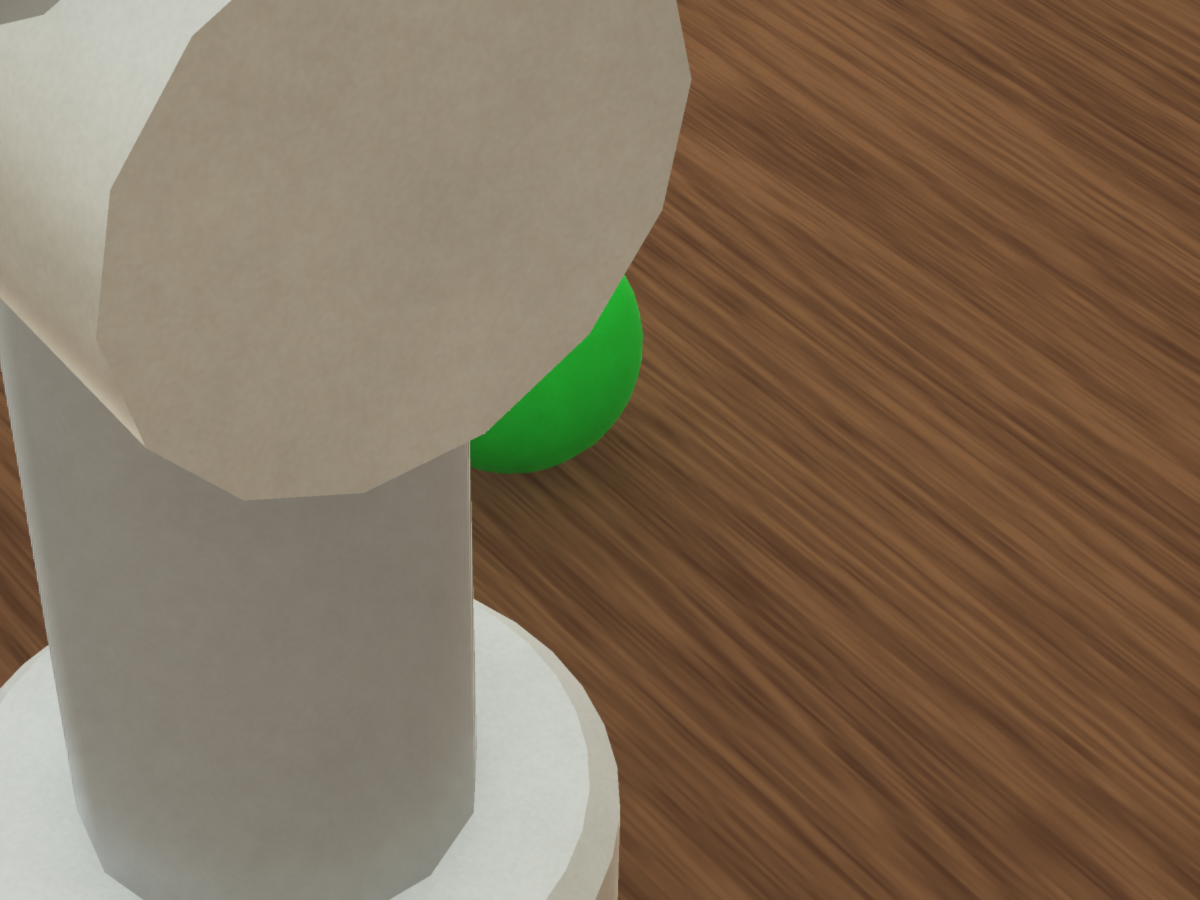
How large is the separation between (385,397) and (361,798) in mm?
71

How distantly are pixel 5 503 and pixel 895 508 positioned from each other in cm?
14.5

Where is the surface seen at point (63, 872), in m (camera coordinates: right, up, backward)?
(-0.067, -0.053, -0.336)

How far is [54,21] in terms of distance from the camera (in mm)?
237

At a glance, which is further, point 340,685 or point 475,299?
point 340,685

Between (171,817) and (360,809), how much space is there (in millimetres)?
22

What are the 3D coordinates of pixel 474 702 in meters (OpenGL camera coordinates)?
(-0.016, -0.032, -0.342)

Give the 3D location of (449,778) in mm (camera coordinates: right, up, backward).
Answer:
(-19, -40, -332)

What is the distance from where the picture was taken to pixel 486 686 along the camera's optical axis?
1.183ft

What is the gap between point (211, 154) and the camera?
0.767 ft

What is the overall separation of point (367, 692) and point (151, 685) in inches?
0.96

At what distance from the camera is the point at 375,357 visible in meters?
0.261

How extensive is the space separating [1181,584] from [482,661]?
0.413 feet

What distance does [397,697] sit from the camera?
1.022 ft

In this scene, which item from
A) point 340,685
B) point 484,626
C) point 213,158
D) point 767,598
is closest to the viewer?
point 213,158

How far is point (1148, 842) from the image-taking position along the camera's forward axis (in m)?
0.387

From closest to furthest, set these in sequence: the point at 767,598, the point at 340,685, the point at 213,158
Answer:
1. the point at 213,158
2. the point at 340,685
3. the point at 767,598

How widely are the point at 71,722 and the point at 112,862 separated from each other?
0.066 feet

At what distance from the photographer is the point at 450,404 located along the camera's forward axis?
0.272m

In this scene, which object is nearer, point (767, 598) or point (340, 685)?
point (340, 685)

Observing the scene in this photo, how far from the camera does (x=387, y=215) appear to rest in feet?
0.825

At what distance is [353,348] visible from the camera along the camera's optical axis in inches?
10.17

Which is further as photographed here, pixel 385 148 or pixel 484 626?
pixel 484 626
